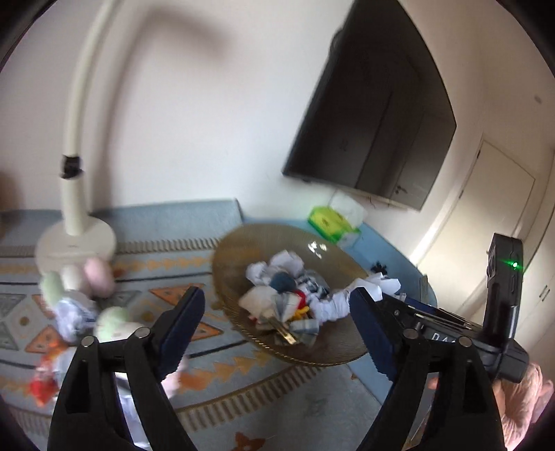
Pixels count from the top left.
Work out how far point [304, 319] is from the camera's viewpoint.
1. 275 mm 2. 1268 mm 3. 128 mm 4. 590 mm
1
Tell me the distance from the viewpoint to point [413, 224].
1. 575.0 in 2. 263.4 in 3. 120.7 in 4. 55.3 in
4
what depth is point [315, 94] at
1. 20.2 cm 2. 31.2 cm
2
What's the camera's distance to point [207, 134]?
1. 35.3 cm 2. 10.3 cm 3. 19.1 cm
1
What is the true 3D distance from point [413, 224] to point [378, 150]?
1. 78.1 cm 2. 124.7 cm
2
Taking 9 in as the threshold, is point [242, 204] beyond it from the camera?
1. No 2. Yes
2
